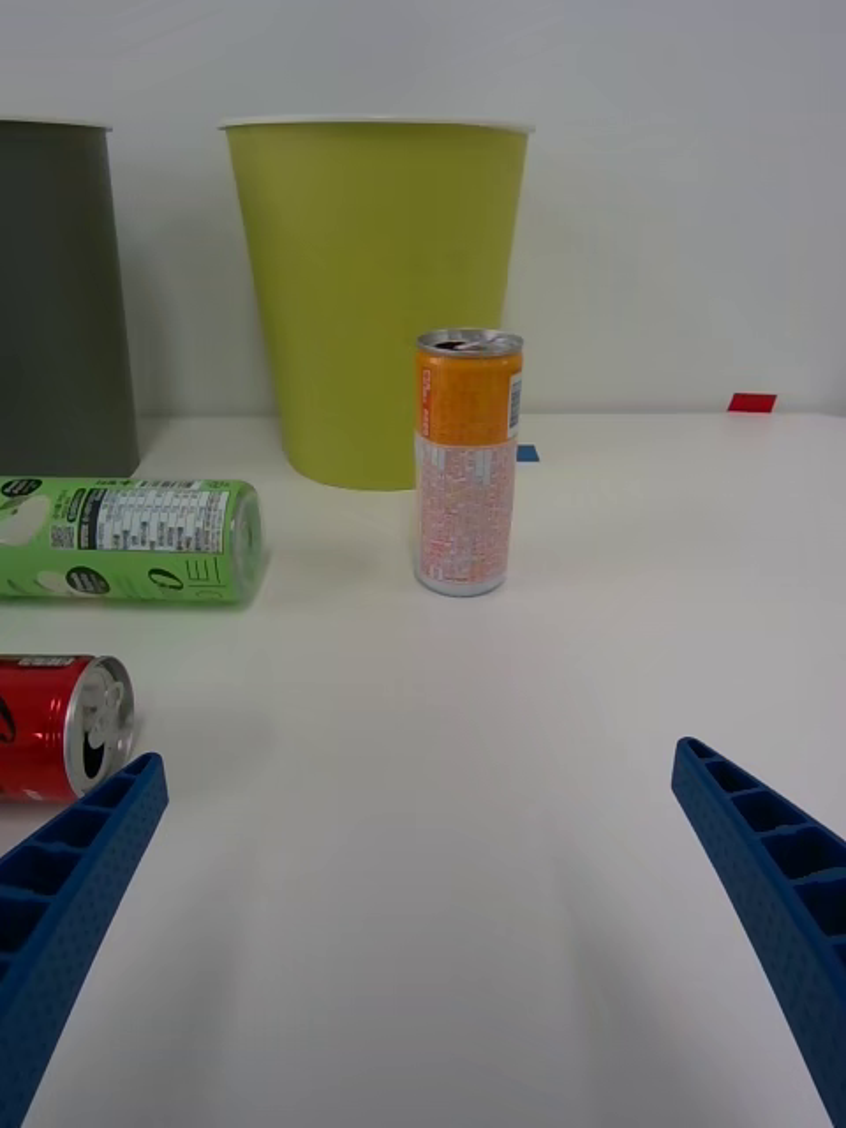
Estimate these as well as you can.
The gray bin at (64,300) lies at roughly 17 inches from the camera.
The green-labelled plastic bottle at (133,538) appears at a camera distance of 13 inches.
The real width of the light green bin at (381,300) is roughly 7 inches.
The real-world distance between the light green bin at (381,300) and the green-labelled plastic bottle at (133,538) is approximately 8 inches.
